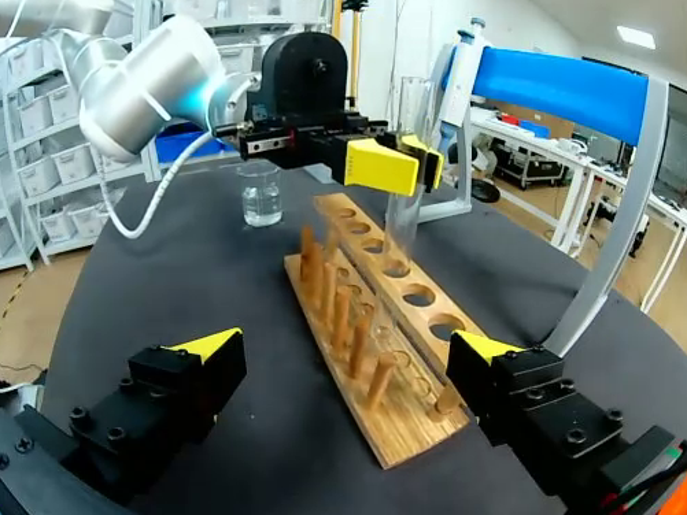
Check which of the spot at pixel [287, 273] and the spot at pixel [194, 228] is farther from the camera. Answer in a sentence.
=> The spot at pixel [194, 228] is further away.
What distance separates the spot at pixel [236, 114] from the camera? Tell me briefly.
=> Roughly 24.6cm from the viewpoint.
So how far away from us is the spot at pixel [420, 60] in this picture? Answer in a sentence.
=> The camera is 224.2cm from the spot at pixel [420, 60].
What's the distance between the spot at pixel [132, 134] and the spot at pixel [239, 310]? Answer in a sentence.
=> It's about 23.1cm.
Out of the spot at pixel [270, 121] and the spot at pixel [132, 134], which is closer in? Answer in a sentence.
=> The spot at pixel [270, 121] is the nearer one.
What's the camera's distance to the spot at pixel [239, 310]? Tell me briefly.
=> Estimated at 27.6cm.
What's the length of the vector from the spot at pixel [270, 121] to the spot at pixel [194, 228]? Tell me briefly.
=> Best guess: 28.7cm.
